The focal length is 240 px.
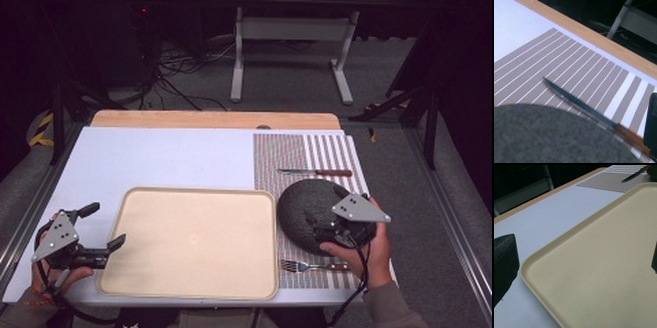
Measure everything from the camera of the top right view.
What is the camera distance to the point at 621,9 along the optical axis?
1.659 meters

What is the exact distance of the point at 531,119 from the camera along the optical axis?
0.233m

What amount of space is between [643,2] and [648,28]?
6.53 inches

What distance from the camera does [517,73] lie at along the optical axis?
0.303m

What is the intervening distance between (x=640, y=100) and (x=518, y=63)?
18.2 centimetres

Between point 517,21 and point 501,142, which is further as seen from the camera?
point 517,21

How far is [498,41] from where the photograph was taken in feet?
1.116

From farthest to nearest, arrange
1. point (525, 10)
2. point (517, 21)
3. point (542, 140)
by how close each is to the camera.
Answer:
point (525, 10) > point (517, 21) > point (542, 140)

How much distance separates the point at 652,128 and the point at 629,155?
0.526 feet

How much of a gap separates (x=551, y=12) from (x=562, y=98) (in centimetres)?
27.7

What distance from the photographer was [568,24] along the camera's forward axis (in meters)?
0.501

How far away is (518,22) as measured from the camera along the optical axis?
15.79 inches

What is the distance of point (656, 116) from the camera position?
0.094 metres

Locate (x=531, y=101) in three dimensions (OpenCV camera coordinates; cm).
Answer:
(-5.1, 2.4, 27.6)

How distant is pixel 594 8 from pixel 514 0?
132.2cm

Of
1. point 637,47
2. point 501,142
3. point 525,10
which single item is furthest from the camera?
point 637,47

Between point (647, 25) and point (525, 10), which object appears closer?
point (525, 10)

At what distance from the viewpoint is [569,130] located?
243 millimetres

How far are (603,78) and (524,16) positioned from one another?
0.603 feet

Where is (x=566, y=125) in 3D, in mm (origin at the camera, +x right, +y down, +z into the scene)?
(-10, 44, 245)

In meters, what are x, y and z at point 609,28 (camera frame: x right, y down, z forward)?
(0.224, -0.373, 1.768)

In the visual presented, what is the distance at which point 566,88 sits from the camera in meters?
0.318

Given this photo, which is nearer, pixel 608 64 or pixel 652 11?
pixel 608 64
